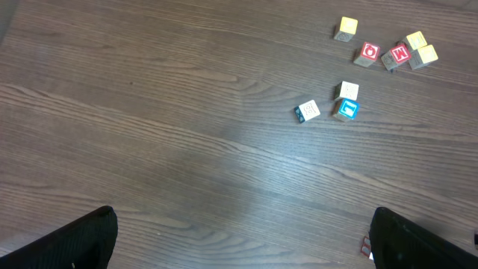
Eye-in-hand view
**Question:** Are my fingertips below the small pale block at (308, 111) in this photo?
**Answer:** yes

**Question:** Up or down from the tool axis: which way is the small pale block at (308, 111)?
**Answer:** down

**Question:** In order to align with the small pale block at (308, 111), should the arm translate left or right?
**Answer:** right

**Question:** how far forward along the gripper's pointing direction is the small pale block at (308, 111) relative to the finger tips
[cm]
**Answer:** 33.1 centimetres

